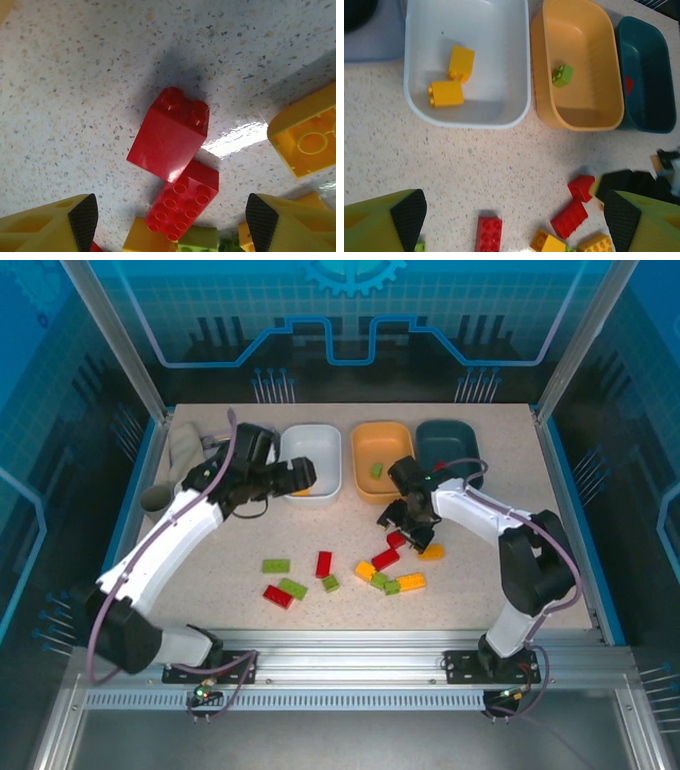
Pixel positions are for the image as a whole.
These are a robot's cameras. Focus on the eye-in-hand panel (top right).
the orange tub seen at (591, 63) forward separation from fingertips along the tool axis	15 inches
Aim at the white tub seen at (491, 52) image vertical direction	Up
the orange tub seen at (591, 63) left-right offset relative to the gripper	6 inches right
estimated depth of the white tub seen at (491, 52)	14 inches
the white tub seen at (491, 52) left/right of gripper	Left
